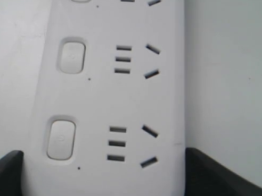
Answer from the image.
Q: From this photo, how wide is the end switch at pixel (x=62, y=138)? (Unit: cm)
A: A gripper closing on the end switch at pixel (x=62, y=138) needs an opening of about 1.0 centimeters.
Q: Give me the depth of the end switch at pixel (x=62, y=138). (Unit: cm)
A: Measured from the camera, the end switch at pixel (x=62, y=138) is 10.8 centimeters away.
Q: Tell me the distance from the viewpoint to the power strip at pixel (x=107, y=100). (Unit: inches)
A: The power strip at pixel (x=107, y=100) appears at a camera distance of 4.4 inches.
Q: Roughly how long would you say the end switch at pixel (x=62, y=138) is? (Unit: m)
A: The real-world length of the end switch at pixel (x=62, y=138) comes to approximately 0.016 meters.
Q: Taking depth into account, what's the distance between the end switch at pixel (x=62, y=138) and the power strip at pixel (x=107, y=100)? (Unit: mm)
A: The segment joining the end switch at pixel (x=62, y=138) and the power strip at pixel (x=107, y=100) has a length of 25 millimeters.
